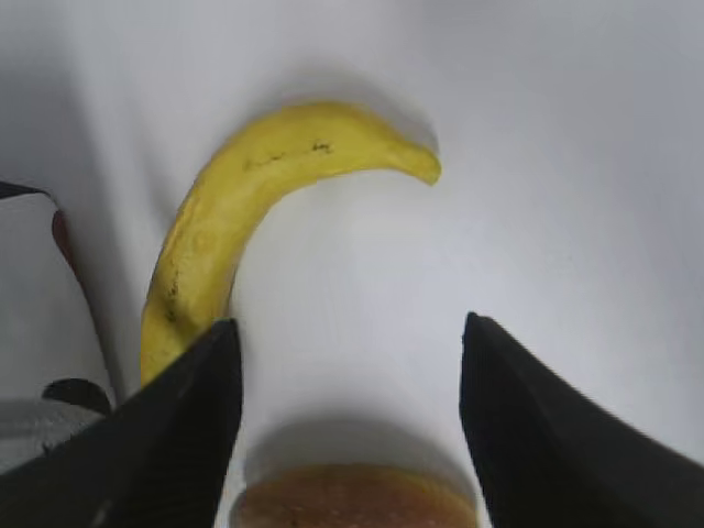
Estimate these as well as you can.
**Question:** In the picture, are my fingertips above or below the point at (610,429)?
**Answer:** Above

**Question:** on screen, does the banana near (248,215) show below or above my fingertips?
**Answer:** Above

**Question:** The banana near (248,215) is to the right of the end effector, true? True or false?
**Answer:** False

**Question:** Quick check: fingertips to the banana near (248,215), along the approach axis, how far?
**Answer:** About 11.5 centimeters

